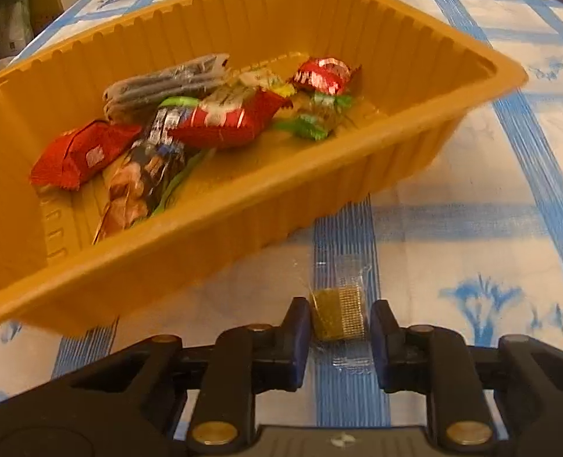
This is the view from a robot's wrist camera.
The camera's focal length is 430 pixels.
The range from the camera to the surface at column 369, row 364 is 0.162 m.
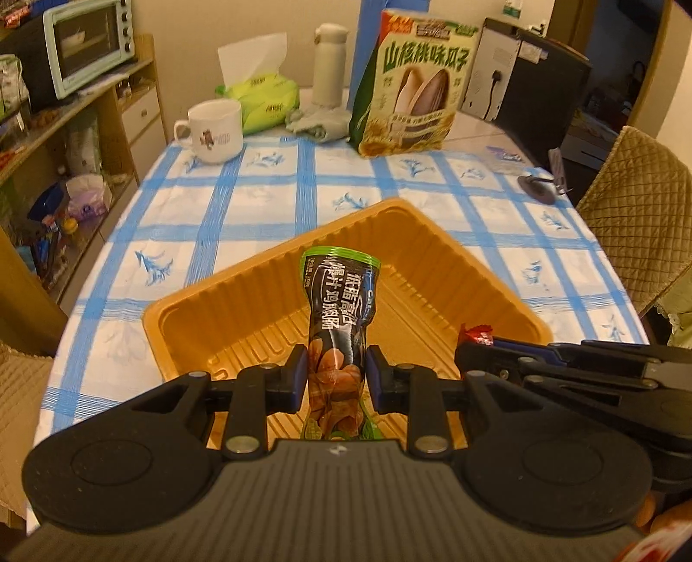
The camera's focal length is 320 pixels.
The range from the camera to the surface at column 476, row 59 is 0.912 m.
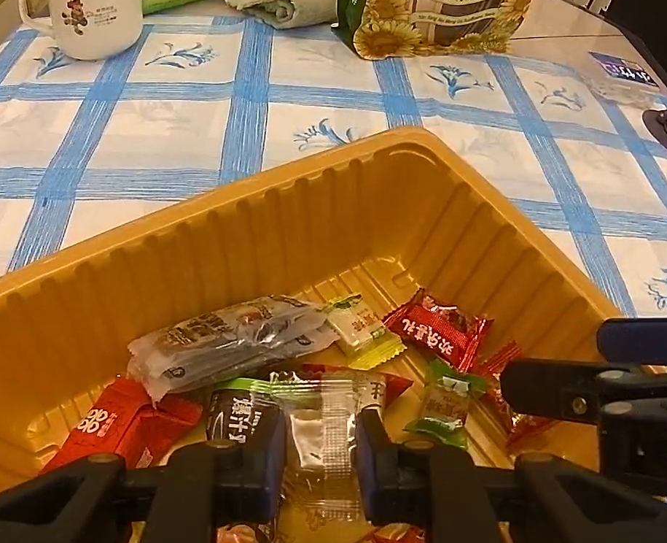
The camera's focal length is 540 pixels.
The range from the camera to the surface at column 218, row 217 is 0.229 m.
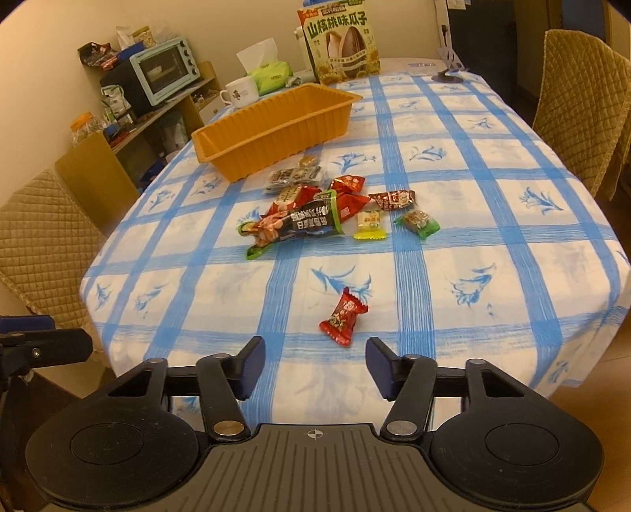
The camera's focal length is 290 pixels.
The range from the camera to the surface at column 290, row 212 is 0.293 m.
